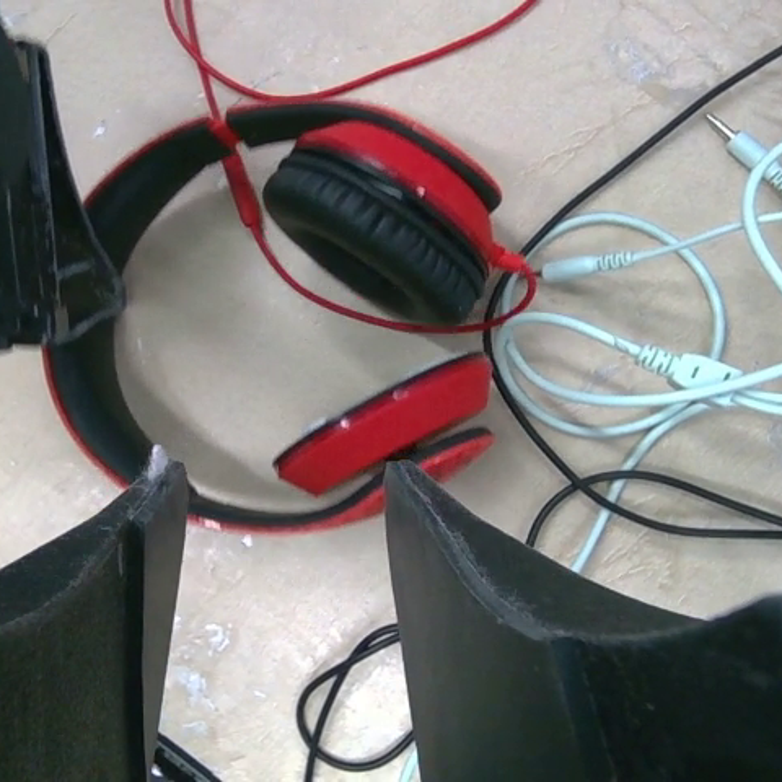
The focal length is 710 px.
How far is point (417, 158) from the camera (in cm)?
24.3
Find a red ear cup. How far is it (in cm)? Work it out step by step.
Position in the image: (439, 398)
Opposite edges: (284, 478), (489, 371)
Span in the image = √((489 − 284)² + (478 − 371)²) = 231 px
Real span ≈ 8.2 cm
Depth = focal length × real span / span in the image = 710 × 8.2 / 231 = 25.2 cm
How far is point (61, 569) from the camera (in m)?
0.089
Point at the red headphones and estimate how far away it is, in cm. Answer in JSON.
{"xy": [382, 199], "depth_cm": 23.5}
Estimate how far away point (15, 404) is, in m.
0.350
